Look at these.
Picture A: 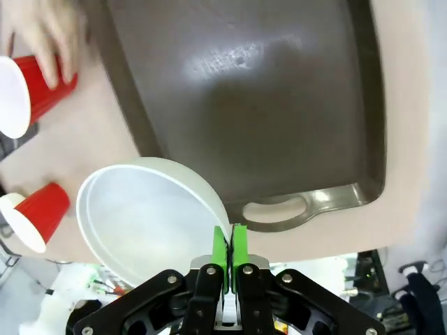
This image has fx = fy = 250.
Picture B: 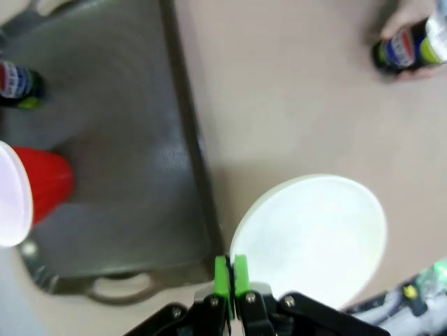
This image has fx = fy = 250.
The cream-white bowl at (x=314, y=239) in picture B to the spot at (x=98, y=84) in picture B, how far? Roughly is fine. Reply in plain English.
Somewhere around 26cm.

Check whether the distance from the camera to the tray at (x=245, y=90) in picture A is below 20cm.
no

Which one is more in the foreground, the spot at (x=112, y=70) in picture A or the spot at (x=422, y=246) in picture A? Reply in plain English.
The spot at (x=112, y=70) in picture A, it seems.

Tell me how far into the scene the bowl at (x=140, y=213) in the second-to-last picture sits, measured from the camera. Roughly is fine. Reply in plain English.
The depth is 17cm.

